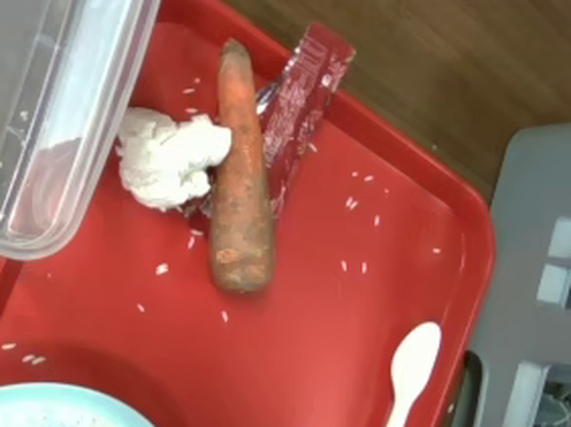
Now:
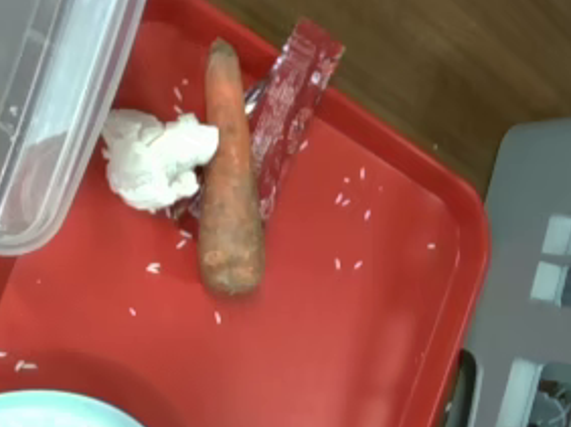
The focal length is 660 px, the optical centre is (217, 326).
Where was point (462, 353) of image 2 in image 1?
[468, 354]
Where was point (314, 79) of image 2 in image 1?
[325, 82]
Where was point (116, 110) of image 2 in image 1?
[131, 110]
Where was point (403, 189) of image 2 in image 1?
[409, 192]
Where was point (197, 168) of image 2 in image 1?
[209, 169]
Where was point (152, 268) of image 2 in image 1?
[161, 266]
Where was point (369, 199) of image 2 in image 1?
[376, 201]
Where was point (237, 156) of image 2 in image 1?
[250, 156]
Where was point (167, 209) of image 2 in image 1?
[178, 207]
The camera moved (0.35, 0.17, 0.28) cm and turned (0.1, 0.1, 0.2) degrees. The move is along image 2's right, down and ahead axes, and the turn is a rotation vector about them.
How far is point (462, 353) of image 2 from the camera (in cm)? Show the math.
Same point in image 1: (468, 354)
Lens distortion: small
Corrected for the turn = (468, 354) rotated by (-0.1, -0.1, -0.2) degrees = (467, 354)
Disparity in x = 467 - 462 = 5 px, too small to triangulate
Depth ≈ 44.4 cm
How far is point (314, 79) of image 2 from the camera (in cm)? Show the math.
Same point in image 1: (325, 82)
Lens distortion: small
Corrected for the turn = (325, 82) rotated by (-0.1, -0.1, -0.2) degrees = (323, 83)
Disparity in x = 323 - 314 = 9 px, too small to triangulate
Depth ≈ 36.6 cm
